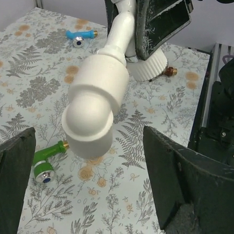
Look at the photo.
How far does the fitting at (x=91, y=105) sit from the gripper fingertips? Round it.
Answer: roughly 3 centimeters
